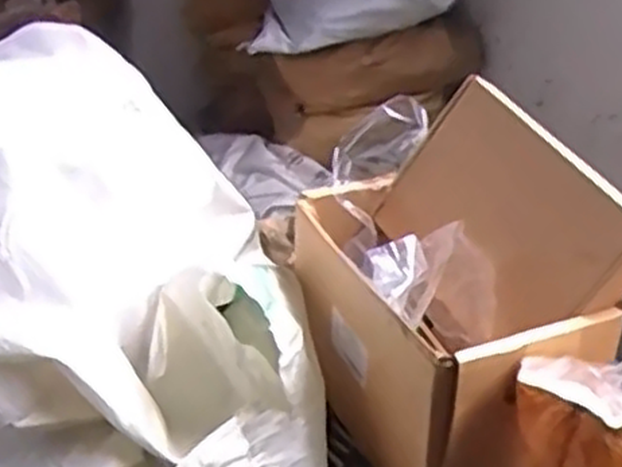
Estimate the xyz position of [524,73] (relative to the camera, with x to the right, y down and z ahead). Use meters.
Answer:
(0.371, -0.278, 1.526)

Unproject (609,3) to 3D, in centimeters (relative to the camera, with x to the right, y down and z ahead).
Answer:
(45.5, -35.2, 133.9)

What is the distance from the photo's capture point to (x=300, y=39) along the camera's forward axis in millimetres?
1438

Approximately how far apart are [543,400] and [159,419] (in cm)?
41.3

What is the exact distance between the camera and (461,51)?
1.564 metres

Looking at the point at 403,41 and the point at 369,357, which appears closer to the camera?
the point at 369,357

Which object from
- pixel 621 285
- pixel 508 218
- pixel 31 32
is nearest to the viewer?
pixel 621 285

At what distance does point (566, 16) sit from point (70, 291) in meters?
0.959

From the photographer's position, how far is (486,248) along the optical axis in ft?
2.665

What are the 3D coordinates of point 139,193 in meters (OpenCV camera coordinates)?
(-0.187, -0.044, 0.981)

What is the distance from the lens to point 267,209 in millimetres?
1432

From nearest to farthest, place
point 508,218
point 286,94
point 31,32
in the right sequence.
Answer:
point 508,218 < point 31,32 < point 286,94

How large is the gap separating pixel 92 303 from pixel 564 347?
0.454 m

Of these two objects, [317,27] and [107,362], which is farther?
[317,27]

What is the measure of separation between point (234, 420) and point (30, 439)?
0.573 ft

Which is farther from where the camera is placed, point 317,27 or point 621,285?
point 317,27

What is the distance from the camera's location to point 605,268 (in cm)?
72.8

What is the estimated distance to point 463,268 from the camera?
0.814 meters

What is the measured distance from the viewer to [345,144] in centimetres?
97.0

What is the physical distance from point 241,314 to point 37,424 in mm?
349

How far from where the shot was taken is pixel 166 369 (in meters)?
0.912

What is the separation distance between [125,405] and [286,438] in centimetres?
17.8

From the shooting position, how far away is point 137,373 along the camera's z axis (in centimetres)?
90.4
